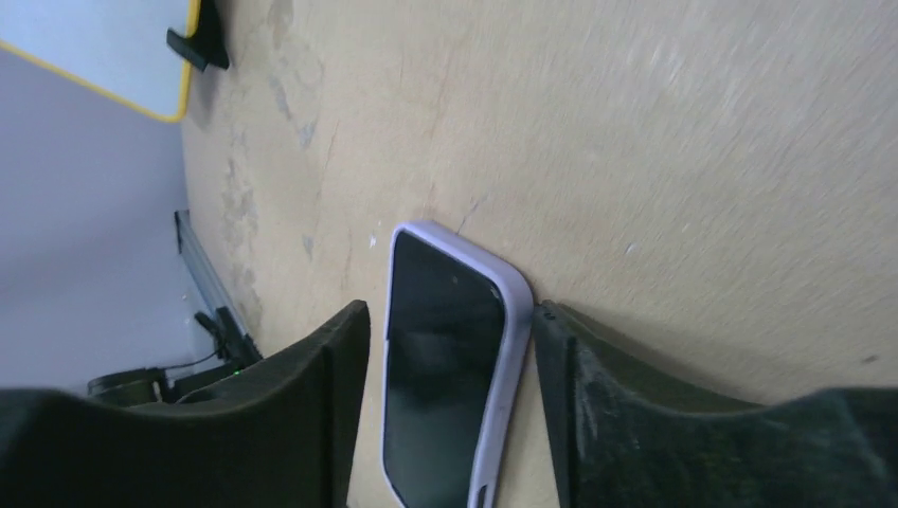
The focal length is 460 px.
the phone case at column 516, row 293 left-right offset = 2 cm right
